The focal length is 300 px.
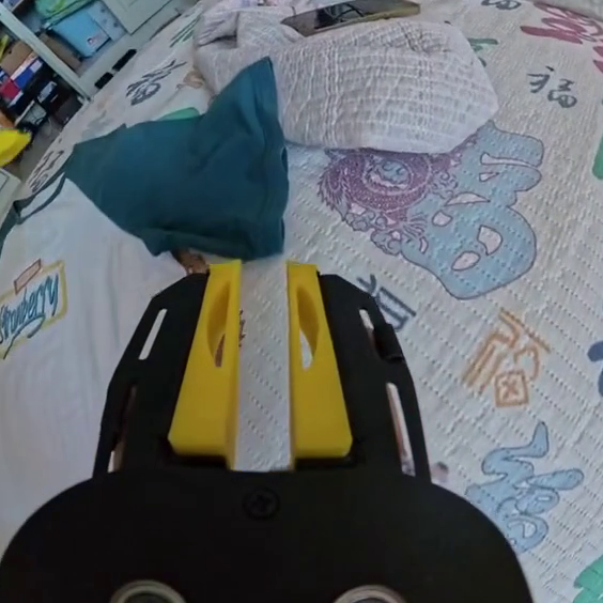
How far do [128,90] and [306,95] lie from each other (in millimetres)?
417

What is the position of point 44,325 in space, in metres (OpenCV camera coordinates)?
(-0.323, 0.038, 0.293)

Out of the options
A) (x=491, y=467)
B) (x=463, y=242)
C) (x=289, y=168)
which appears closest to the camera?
(x=491, y=467)

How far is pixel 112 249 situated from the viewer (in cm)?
29.2

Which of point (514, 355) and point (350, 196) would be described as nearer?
point (514, 355)

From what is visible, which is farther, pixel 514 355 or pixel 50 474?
pixel 50 474

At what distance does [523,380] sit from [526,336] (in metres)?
0.03

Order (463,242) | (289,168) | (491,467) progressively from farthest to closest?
(289,168)
(463,242)
(491,467)

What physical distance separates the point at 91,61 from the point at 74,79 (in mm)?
195

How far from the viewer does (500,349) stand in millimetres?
181

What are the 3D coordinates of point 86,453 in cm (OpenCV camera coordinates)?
(-20.9, 15.9, 23.1)

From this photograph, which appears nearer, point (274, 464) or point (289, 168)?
point (274, 464)

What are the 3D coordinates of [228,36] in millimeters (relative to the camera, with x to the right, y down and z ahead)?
(-91, -362, 305)

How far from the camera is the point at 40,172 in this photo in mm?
439

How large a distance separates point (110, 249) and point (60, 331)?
0.12m

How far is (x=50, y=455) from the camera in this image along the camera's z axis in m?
0.24

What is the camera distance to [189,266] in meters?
0.26

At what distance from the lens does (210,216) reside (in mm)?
256

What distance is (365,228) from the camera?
22.6cm

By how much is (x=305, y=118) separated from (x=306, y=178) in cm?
5.3

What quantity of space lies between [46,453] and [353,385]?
0.38 meters

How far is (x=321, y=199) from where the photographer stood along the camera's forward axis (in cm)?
24.4

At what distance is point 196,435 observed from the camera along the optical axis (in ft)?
0.20
